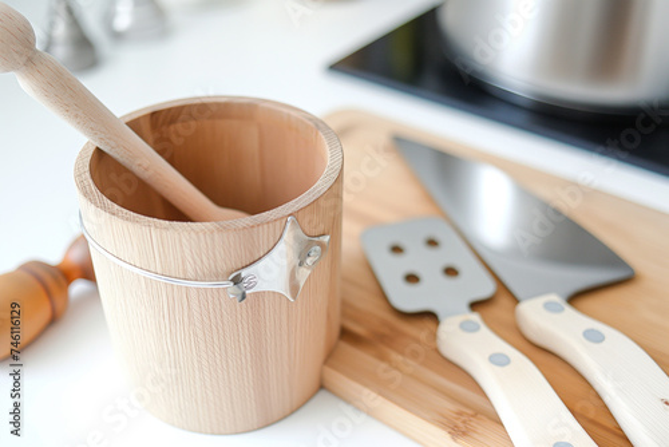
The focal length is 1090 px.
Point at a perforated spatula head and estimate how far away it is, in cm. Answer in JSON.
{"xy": [426, 266], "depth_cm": 59.7}
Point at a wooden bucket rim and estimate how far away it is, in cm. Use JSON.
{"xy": [233, 224], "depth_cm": 45.9}
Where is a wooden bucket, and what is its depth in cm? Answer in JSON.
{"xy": [206, 324], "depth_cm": 48.2}
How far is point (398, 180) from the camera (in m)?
0.69
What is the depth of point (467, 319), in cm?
55.4
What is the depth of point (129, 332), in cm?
50.5
